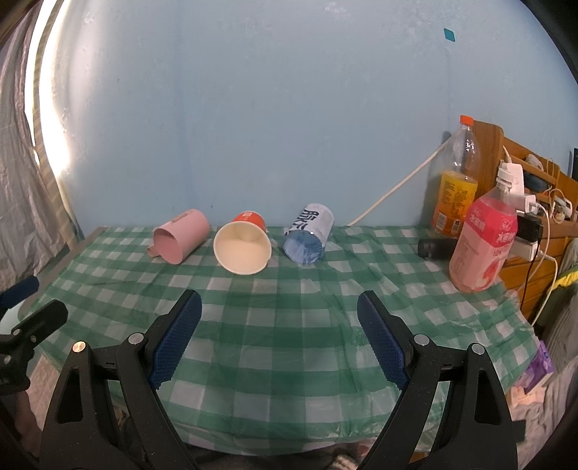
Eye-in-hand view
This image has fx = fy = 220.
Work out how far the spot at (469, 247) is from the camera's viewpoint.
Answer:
246 millimeters
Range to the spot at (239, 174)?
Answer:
438 millimeters
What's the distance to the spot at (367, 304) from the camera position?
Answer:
100 millimeters
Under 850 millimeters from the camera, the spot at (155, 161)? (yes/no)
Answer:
Yes
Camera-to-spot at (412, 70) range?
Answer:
294 millimeters
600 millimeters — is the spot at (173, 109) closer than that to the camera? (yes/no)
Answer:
Yes
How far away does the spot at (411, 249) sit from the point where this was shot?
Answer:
383 millimeters
